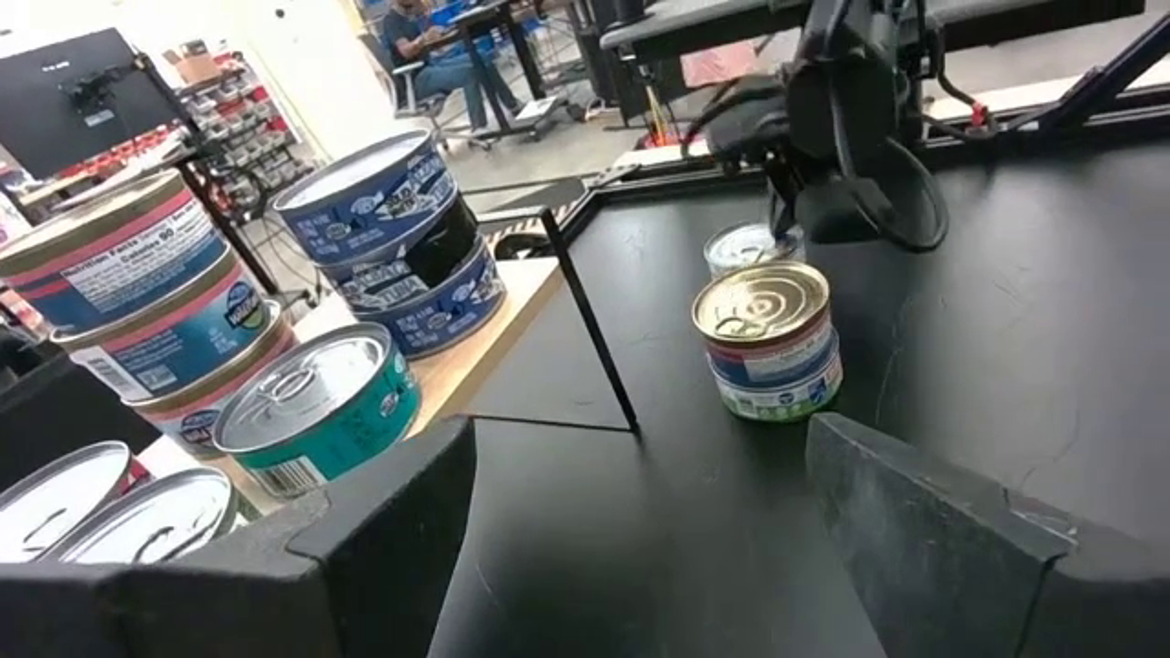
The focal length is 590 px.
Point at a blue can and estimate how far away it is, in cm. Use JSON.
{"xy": [152, 353], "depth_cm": 26.4}
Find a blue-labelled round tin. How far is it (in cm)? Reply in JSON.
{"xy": [379, 192], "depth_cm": 26.9}
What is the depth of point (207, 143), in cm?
272.4
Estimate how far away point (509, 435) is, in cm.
47.8
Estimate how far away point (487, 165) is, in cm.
433.1
